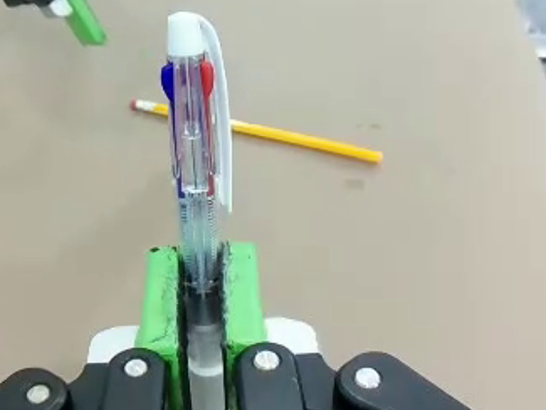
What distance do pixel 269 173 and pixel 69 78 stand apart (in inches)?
7.08

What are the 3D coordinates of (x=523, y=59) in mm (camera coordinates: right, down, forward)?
(231, -126, 514)

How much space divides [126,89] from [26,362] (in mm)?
223

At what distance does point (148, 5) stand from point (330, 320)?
0.325 meters

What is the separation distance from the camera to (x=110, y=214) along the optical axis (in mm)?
380

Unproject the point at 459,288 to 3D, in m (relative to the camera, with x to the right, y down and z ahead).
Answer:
(0.118, 0.053, 0.371)

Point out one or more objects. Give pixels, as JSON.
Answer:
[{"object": "white pen", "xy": [195, 140]}]

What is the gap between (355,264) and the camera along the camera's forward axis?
37.5cm

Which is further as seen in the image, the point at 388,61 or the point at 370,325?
the point at 388,61

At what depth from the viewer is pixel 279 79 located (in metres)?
0.468

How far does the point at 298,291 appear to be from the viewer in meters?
0.360

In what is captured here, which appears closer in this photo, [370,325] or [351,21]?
[370,325]

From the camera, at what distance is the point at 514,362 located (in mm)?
343

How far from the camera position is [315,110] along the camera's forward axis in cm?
45.1

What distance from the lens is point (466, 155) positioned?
0.437 m

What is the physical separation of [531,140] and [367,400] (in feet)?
1.368

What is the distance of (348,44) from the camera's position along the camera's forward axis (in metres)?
0.500

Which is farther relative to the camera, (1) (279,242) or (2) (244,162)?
(2) (244,162)
